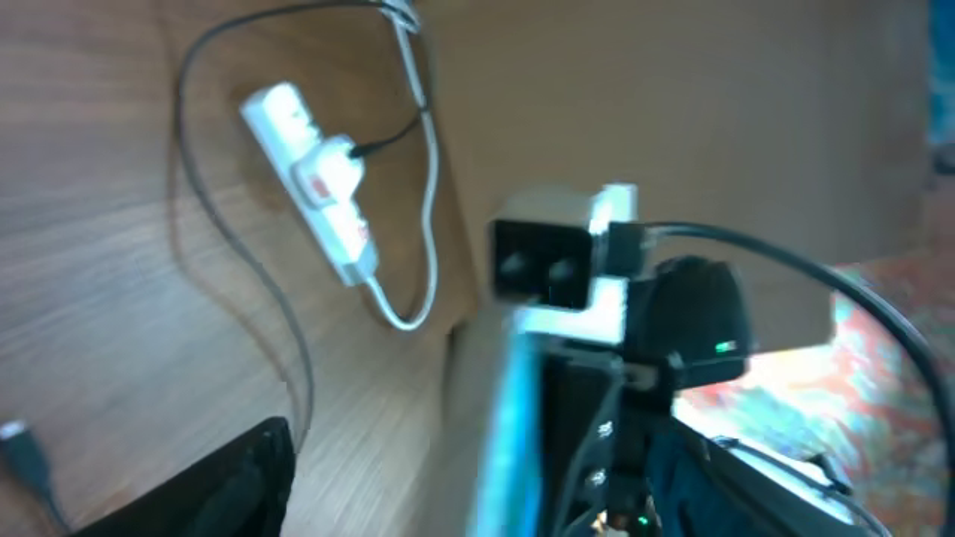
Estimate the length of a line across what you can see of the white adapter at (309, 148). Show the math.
Real span ≈ 20.1 cm
Endpoints: (272, 86), (377, 262)
Span in pixels = √((377 − 272)² + (262 − 86)²) = 205 px
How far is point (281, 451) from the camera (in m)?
0.090
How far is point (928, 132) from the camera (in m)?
0.760
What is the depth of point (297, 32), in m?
0.492
